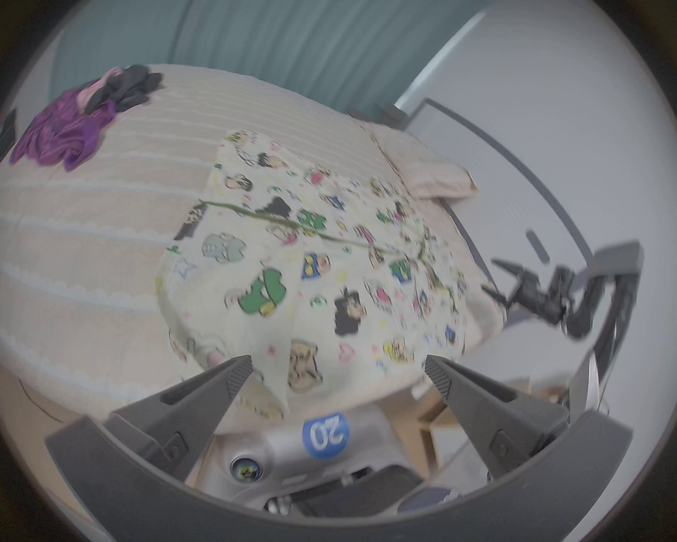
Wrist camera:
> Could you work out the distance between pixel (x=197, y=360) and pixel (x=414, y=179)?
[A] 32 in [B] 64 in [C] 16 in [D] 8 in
A
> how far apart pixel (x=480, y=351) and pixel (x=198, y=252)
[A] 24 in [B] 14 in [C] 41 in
C
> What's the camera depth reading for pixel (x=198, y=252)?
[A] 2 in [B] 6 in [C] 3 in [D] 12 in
B
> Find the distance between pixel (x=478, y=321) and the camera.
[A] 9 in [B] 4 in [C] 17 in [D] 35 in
C
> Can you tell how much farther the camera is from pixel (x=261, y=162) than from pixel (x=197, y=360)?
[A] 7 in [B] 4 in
A
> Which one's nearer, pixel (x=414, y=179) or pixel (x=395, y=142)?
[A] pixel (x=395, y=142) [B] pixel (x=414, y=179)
B
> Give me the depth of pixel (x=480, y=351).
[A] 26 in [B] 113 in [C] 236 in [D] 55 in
A
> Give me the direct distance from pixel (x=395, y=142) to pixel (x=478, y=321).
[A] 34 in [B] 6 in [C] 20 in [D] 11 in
A
